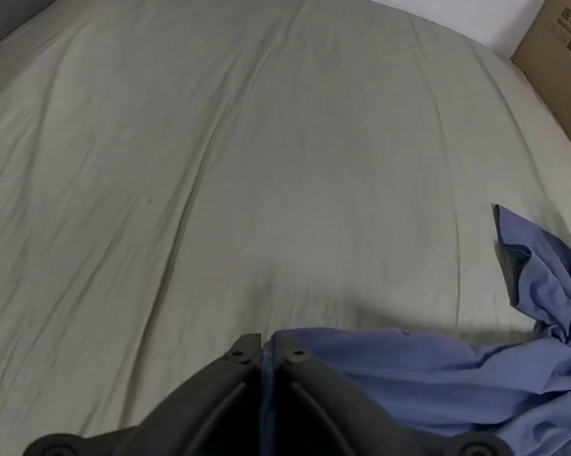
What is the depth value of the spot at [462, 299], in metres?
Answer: 0.252
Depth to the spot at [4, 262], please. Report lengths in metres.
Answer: 0.182
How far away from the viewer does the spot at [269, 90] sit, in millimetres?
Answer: 340
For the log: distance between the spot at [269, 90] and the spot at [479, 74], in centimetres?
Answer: 55.4
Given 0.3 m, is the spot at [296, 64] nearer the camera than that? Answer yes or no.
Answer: no
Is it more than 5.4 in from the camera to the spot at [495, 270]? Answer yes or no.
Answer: yes
